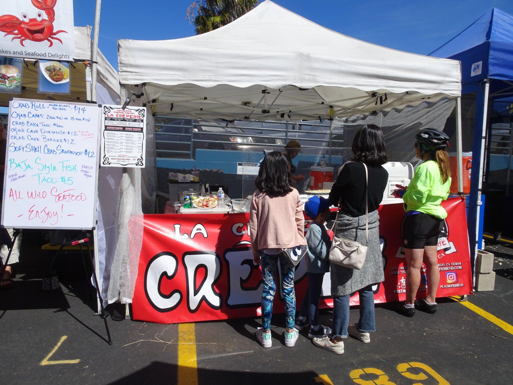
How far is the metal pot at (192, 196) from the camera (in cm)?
462.9
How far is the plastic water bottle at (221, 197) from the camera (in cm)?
442.2
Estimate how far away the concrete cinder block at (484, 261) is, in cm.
416.0
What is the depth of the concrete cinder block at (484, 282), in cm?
421.9
